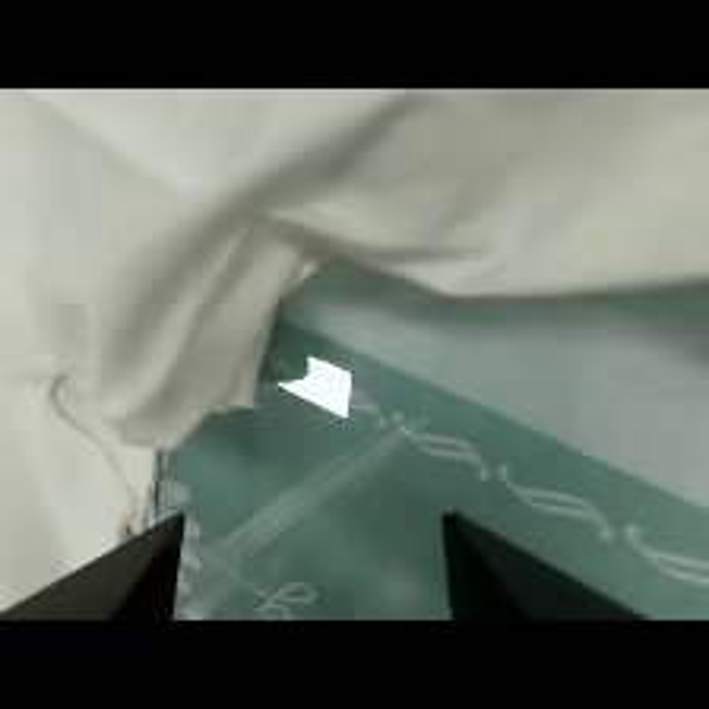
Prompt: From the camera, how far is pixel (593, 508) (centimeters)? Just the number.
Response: 20.4

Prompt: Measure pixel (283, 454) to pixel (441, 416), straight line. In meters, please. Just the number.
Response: 0.078

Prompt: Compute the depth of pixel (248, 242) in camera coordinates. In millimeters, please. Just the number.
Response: 245

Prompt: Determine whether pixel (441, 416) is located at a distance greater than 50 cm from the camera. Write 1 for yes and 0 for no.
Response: 0

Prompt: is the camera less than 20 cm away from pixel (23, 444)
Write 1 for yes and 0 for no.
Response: 0

